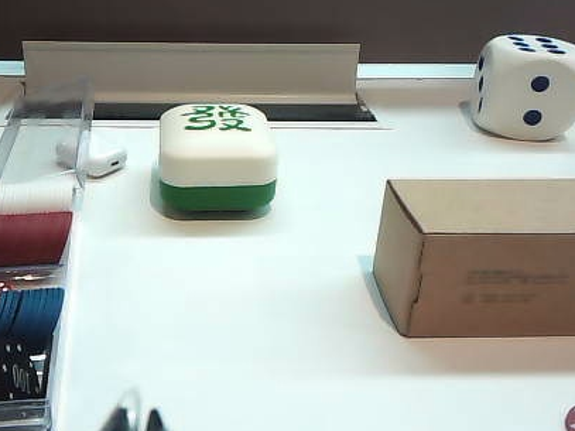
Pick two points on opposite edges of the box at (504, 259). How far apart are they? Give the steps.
Physical span ≈ 9.1 cm
Endpoints: (504, 180), (504, 337)
Apparent span = 337 - 180 = 157 px
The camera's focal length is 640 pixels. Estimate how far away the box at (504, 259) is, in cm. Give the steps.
Distance from the camera = focal length · physical span / apparent span = 640 · 9.1 / 157 = 37.1 cm
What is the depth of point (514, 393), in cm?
32.3
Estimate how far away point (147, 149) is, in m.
0.58
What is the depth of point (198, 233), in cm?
45.5
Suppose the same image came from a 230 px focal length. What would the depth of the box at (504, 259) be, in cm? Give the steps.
Distance from the camera = focal length · physical span / apparent span = 230 · 9.1 / 157 = 13.3 cm
